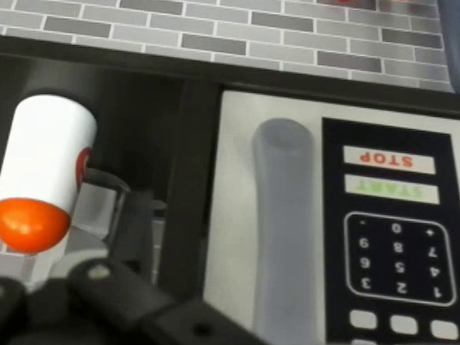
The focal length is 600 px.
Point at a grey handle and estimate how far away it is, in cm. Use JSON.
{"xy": [285, 229], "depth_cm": 17.3}
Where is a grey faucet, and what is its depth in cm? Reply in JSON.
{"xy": [457, 6], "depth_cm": 33.8}
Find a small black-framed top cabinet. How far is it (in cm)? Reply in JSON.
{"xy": [185, 187], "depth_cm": 20.0}
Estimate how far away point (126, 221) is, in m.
0.138
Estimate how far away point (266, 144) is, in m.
0.181
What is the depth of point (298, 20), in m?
0.409
